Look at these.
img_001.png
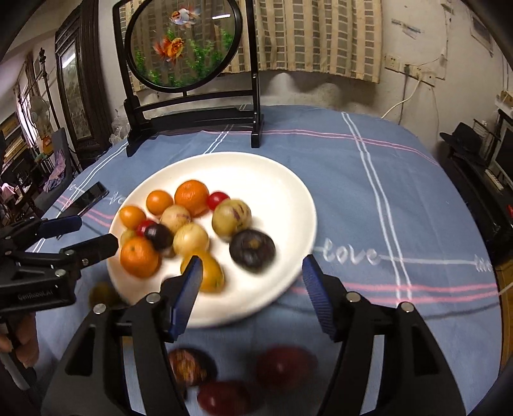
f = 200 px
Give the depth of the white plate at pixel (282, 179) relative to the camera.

It's roughly 10.0 inches from the lens.

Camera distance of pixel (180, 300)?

3.0 inches.

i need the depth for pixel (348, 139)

Estimated at 14.1 inches.

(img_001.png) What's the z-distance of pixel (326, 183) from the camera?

Roughly 10.7 inches from the viewpoint.

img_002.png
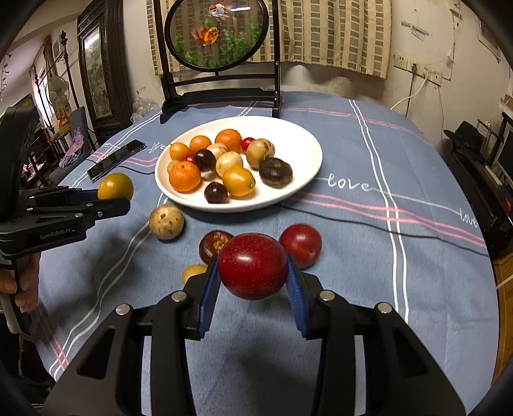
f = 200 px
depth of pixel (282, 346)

It's about 5.2 inches away.

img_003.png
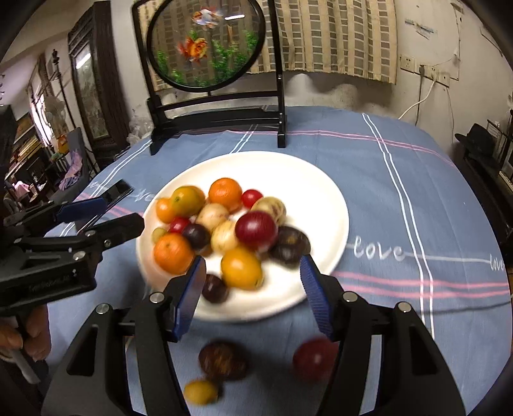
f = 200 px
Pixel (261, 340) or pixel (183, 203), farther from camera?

pixel (183, 203)

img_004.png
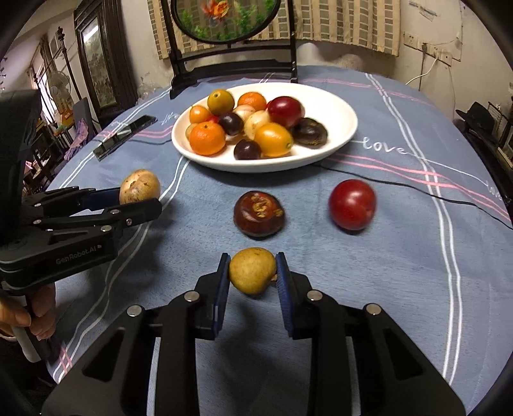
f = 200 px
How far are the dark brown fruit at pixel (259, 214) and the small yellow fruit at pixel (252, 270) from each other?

Looks like 2.3 inches.

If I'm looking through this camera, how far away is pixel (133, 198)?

I'd say 5.6 inches.

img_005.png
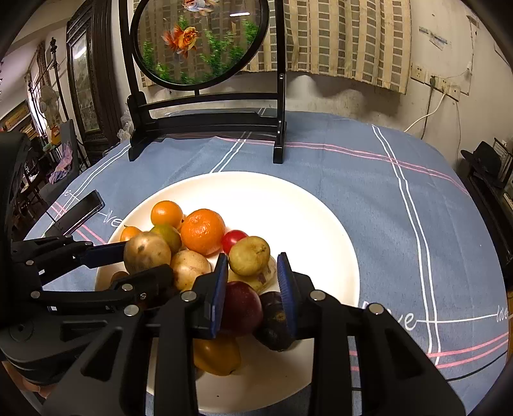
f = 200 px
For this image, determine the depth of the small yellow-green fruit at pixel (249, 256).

It's 5.6 inches away.

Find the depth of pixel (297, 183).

Close to 10.9 inches.

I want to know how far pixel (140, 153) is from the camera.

Around 16.0 inches.

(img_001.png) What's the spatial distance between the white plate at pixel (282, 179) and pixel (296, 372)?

~8.5 inches

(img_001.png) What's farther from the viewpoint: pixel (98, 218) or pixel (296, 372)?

That's pixel (98, 218).

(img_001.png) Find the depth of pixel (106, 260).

6.7 inches.

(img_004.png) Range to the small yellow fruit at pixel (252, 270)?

4.0 inches.

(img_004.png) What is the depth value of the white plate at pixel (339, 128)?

The depth is 8.8 inches.

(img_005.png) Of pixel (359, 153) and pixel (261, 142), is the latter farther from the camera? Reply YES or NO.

YES

